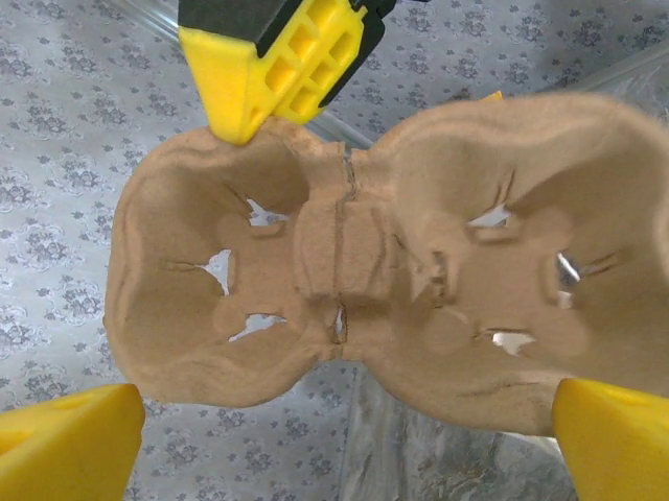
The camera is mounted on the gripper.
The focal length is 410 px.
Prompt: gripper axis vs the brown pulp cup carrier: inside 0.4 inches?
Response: No

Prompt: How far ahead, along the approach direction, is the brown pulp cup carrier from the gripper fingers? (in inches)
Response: 2.0 inches

